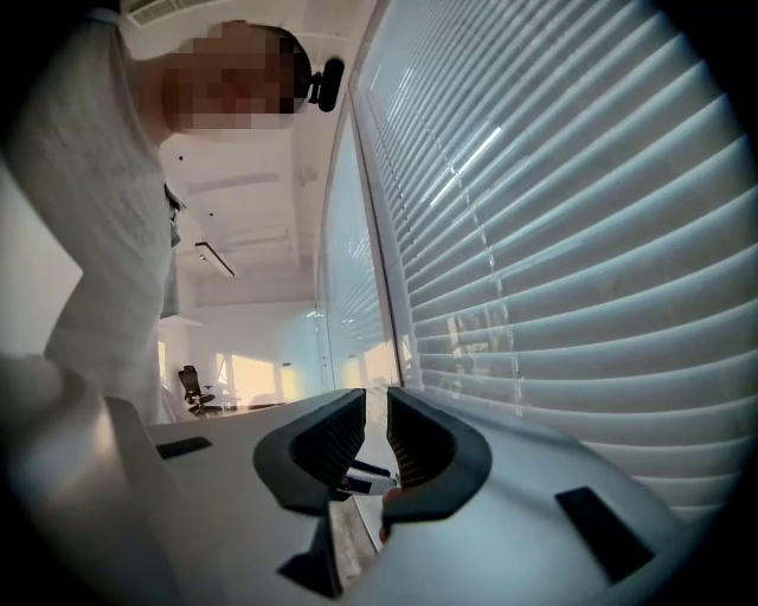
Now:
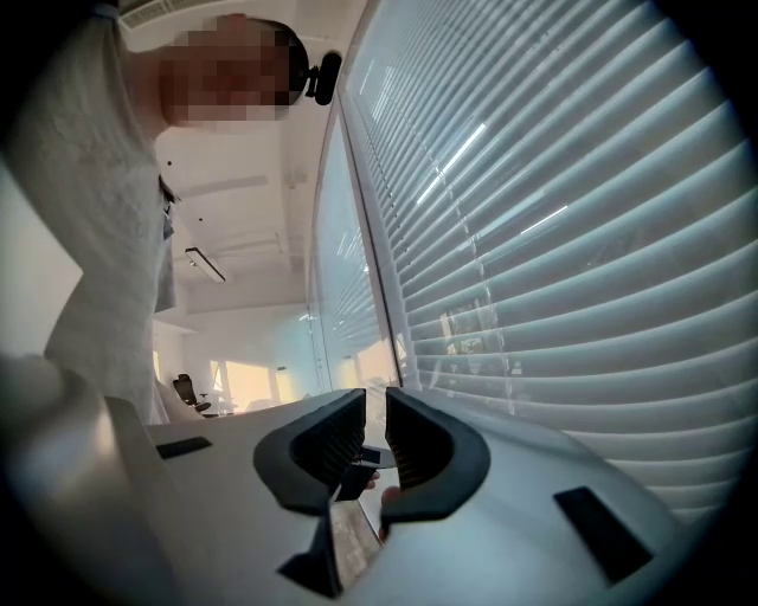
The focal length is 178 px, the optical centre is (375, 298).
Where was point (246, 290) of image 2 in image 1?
[255, 285]
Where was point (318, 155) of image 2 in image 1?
[328, 153]
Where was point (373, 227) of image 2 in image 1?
[382, 229]
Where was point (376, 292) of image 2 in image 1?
[381, 296]
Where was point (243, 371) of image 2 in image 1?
[248, 365]
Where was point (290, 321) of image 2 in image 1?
[297, 317]
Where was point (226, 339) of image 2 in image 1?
[233, 333]
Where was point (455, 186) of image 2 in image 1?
[471, 189]
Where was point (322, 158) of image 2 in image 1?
[333, 156]
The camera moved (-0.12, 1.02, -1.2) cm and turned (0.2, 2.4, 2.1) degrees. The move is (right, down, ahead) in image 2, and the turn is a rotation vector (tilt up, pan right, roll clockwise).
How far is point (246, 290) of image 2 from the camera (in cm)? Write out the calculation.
In image 1: (255, 285)
Lens distortion: too large to triangulate
Estimated depth ≈ 398.5 cm
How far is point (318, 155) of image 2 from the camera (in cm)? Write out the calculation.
In image 1: (328, 153)
Lens distortion: too large to triangulate
Estimated depth ≈ 93.9 cm
